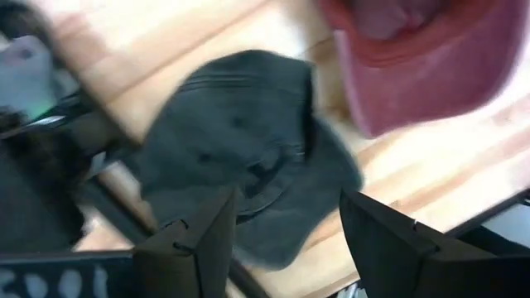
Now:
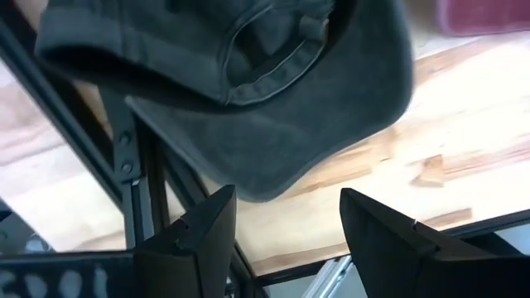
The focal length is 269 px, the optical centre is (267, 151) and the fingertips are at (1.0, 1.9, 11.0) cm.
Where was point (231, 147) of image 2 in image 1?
[259, 240]
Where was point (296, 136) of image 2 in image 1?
[298, 215]
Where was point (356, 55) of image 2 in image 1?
[323, 162]
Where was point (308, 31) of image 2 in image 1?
[292, 157]
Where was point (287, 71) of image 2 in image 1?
[283, 179]
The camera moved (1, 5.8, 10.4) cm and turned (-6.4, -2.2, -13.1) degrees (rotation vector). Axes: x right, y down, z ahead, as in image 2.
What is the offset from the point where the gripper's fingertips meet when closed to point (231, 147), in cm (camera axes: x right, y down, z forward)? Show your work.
In image 1: (259, 240)
Lens distortion: small
Without the rotation = (259, 240) rotated by (6.4, 2.2, 13.1) degrees = (253, 205)
Disparity in y = 205 − 147 = 58 px
Pixels from centre = 205 − 151 = 54 px
Depth = (focal length × move down − pixels from centre × move ahead) / disparity = (269 × 5.8 − 54 × 10.4) / 58 = (1560.2 − 561.6) / 58 = 998.6 / 58 = 17.2 cm
Right of the camera = (x − centre x) × depth / focal length = (231 − 267) × 17.2 / 269 = -2.3 cm
Down from the camera = (y − centre y) × depth / focal length = (147 − 151) × 17.2 / 269 = -0.3 cm
From the fingertips = (right, down, depth) − fingertips = (-2.3, -0.3, 17.2) − (1.0, 1.9, 11.0) = (-3.3, -2.2, 6.2) cm
Between the fingers? no
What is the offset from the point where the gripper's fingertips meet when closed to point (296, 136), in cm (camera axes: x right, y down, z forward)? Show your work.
In image 1: (298, 215)
Lens distortion: small
Without the rotation = (298, 215) rotated by (6.4, 2.2, 13.1) degrees = (296, 191)
Disparity in y = 191 − 136 = 55 px
Pixels from centre = 191 − 151 = 40 px
Depth = (focal length × move down − pixels from centre × move ahead) / disparity = (269 × 5.8 − 40 × 10.4) / 55 = (1560.2 − 416) / 55 = 1144.2 / 55 = 20.8 cm
Right of the camera = (x − centre x) × depth / focal length = (296 − 267) × 20.8 / 269 = 2.2 cm
Down from the camera = (y − centre y) × depth / focal length = (136 − 151) × 20.8 / 269 = -1.2 cm
From the fingertips = (right, down, depth) − fingertips = (2.2, -1.2, 20.8) − (1.0, 1.9, 11.0) = (1.2, -3.1, 9.8) cm
Between the fingers? no
